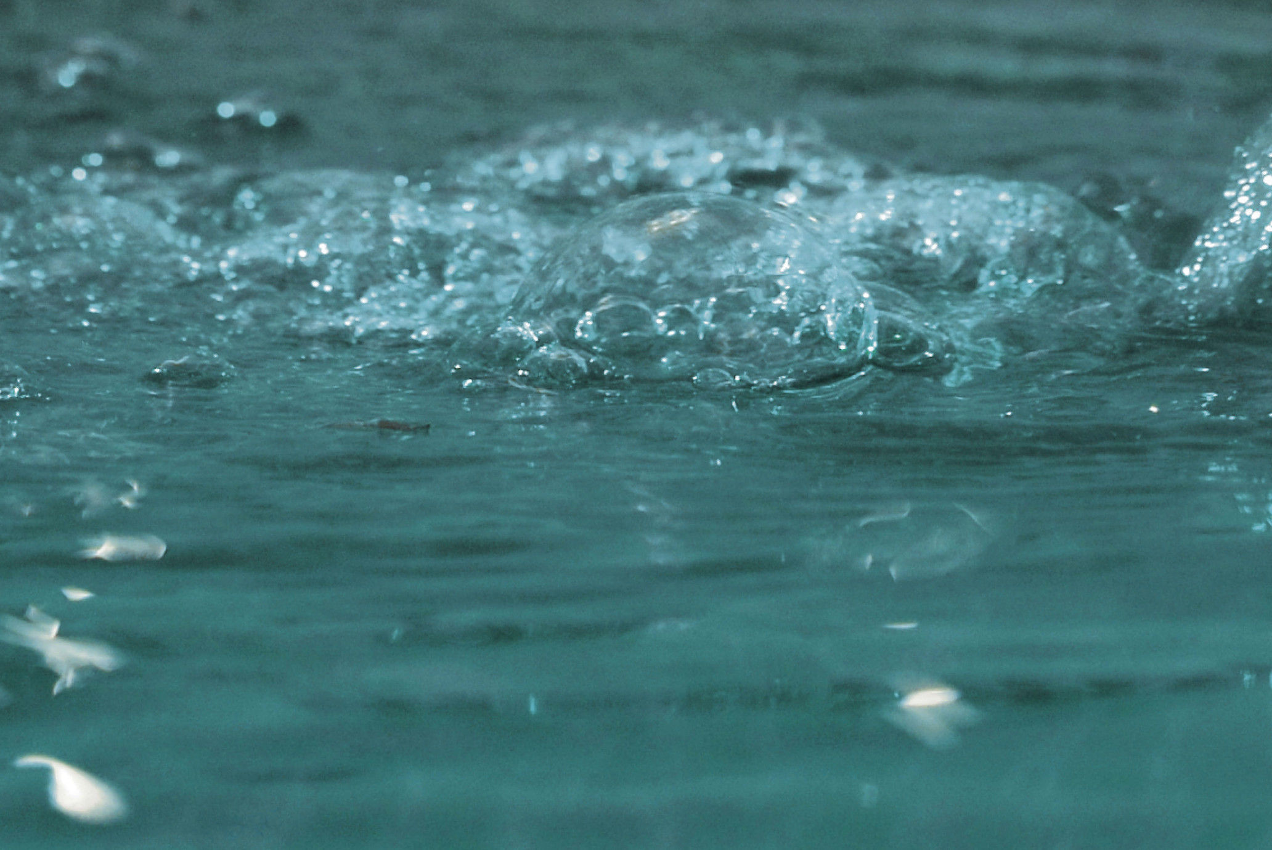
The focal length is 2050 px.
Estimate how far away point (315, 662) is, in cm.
27.8
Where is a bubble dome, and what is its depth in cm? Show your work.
Location: (692, 299)
Edges: (514, 299), (870, 299)
Apparent size = 870 - 514 = 356 px
True size ~ 6.8 cm
Distance = focal length * true size / apparent size = 2050 * 6.8 / 356 = 39.2 cm
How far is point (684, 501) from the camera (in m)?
0.320
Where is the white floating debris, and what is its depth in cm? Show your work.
Location: (79, 792)
Edges: (21, 757), (122, 817)
Apparent size = sqrt((122 - 21)**2 + (817 - 757)**2) = 117 px
True size ~ 1.5 cm
Distance = focal length * true size / apparent size = 2050 * 1.5 / 117 = 26.3 cm
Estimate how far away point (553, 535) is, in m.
0.309
